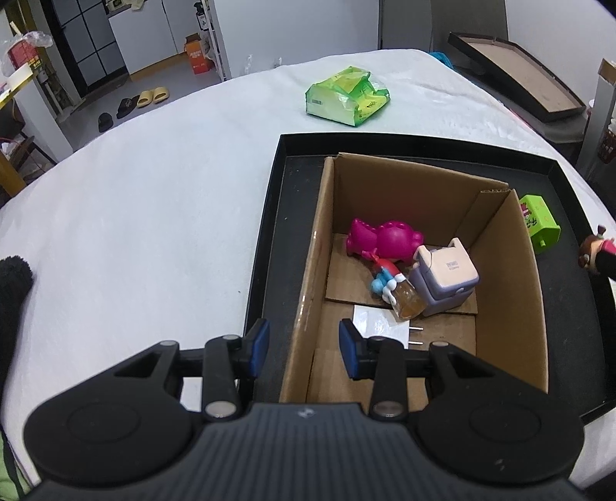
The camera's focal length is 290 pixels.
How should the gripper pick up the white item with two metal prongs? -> By its white body, avoiding the prongs.
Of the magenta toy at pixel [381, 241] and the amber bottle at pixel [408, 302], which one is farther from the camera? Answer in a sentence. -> Of the amber bottle at pixel [408, 302] and the magenta toy at pixel [381, 241], the one sitting further away is the magenta toy.
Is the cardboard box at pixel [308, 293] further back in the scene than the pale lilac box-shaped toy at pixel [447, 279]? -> No
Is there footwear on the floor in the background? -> Yes, there are slippers on the floor at the upper left.
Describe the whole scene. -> An open cardboard box sits on a black tray on a table with a white cover, and it holds several small colorful items. A green packet lies on the table beyond the tray, and black gripper parts fill the bottom of the view. Slippers and an orange box are on the floor in the background.
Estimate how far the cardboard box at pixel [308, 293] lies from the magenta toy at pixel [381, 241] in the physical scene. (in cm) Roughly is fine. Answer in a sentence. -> A string stretched from the magenta toy at pixel [381, 241] to the cardboard box at pixel [308, 293] would measure 11cm.
